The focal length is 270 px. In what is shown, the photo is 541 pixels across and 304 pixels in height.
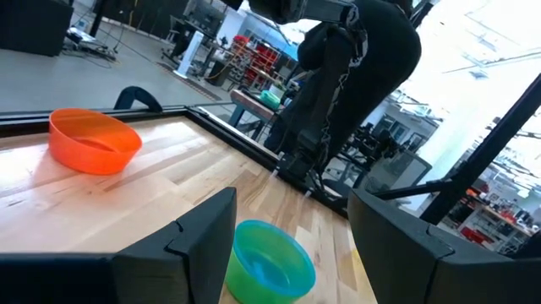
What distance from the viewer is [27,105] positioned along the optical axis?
2037 mm

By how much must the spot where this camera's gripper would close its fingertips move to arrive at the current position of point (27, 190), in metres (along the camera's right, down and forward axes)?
(-0.279, 0.021, 0.188)

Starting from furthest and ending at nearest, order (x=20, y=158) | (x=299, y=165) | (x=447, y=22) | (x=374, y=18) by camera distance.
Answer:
(x=447, y=22)
(x=299, y=165)
(x=374, y=18)
(x=20, y=158)

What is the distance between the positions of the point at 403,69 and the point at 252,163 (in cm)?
43.9

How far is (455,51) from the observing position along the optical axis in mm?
4107

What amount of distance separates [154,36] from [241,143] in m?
5.17

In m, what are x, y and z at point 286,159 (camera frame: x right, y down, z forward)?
(0.045, 0.015, 0.849)

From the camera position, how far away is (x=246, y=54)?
4.91m

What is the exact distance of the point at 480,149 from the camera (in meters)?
0.66

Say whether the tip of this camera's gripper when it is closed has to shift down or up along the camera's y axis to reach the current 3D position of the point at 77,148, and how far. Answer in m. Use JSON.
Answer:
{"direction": "up", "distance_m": 0.027}

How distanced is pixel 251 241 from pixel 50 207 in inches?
9.51

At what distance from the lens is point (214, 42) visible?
495.2 centimetres

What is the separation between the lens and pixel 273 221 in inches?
21.33

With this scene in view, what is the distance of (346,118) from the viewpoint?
2.207ft

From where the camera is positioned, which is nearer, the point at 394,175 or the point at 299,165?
the point at 299,165

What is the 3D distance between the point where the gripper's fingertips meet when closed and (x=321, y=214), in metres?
0.64

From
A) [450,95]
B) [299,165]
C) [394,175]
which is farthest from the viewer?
[450,95]

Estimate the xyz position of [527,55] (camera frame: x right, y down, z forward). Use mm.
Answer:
(3516, -1362, 3729)

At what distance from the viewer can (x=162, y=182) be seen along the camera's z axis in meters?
0.45

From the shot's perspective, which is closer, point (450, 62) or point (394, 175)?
point (394, 175)

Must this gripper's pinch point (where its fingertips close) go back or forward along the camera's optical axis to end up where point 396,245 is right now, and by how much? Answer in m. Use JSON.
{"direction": "back", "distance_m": 0.038}

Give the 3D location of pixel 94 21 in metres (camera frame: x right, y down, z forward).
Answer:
(-2.653, -1.981, 4.033)

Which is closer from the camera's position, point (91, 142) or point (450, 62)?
point (91, 142)

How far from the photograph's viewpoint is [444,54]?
4.17 m

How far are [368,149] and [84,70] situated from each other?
3373 millimetres

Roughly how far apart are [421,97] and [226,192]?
16.790 ft

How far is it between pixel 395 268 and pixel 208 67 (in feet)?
17.98
